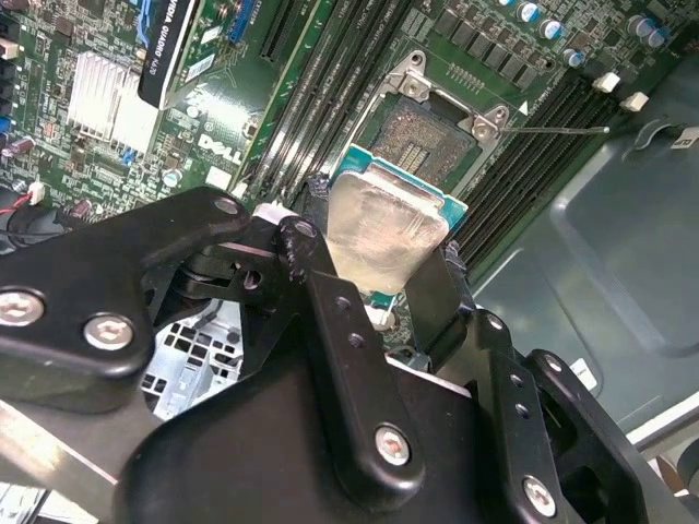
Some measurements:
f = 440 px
What's farther from the viewpoint: point (541, 280) or point (81, 441)? -> point (541, 280)
From this vantage point, how far off is point (547, 112) in cm? -> 23.6
Give me the range from the camera to point (153, 297). Measure in cm. -> 8.6
What distance separates point (648, 64) from the camera in cm? -> 22.2
depth of point (374, 76)
Measure in cm. -> 22.8
Quick one: depth of point (519, 60) in cm? -> 22.0
How far off is point (541, 280) from point (519, 60) in cm? -> 12.0
What's the distance between point (81, 441) and point (547, 112) in cm? -> 25.4
